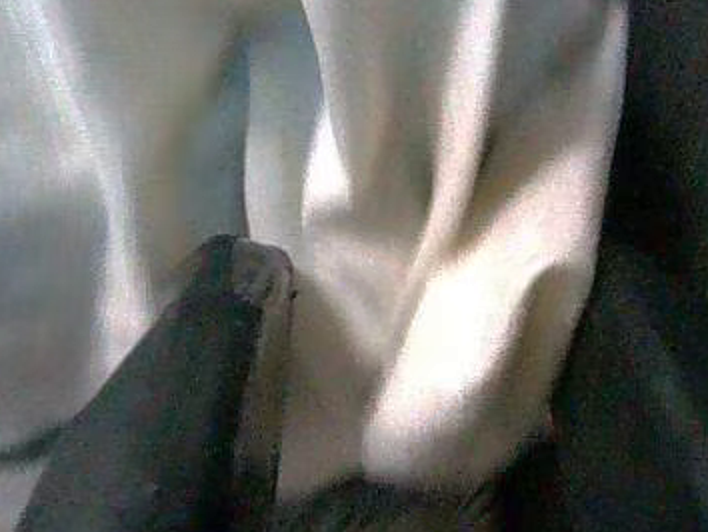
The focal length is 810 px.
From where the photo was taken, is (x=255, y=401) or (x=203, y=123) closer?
(x=255, y=401)

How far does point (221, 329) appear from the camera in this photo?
0.073 m

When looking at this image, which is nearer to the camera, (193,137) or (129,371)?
(129,371)

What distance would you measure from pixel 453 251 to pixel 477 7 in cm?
2.6

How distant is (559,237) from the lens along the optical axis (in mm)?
80

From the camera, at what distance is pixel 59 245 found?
9.6 cm

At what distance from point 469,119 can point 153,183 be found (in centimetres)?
3.8

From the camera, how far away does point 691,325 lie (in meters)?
0.072

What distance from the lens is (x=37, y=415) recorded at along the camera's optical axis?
0.341 ft

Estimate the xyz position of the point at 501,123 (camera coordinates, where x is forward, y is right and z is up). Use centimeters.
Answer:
(9.0, 1.6, 1.6)

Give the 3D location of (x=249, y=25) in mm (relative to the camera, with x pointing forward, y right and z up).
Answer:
(95, -12, 28)

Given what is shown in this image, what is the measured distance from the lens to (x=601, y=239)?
0.083m

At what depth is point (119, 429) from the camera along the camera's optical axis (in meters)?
0.066

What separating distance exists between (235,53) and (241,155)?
13mm

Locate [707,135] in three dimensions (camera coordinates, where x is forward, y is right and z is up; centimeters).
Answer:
(12.3, 5.3, 2.0)

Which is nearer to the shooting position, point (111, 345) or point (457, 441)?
point (457, 441)

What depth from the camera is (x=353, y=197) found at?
0.309 ft

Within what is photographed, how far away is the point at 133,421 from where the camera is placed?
0.066 metres

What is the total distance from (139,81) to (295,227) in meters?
0.027
